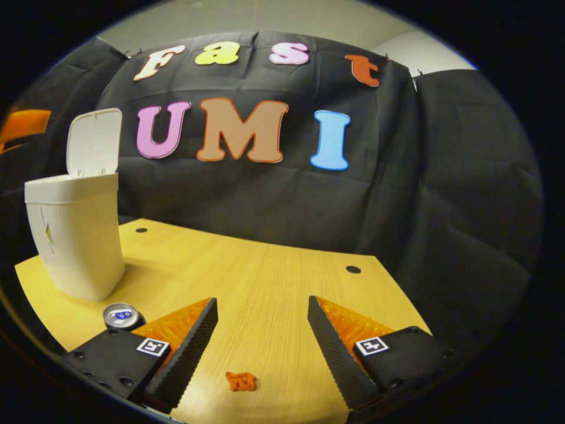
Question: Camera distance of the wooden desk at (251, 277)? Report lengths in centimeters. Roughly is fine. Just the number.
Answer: 47

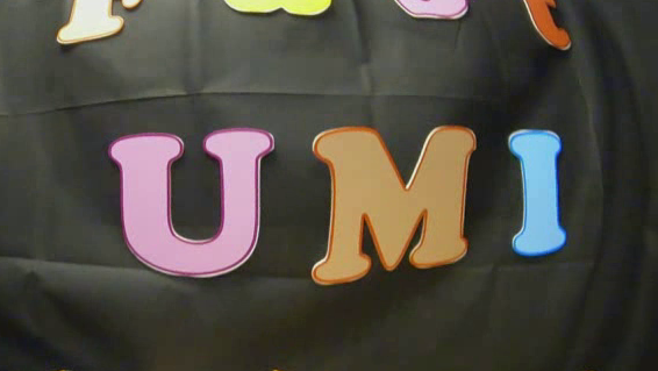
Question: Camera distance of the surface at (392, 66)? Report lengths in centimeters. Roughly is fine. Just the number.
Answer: 68

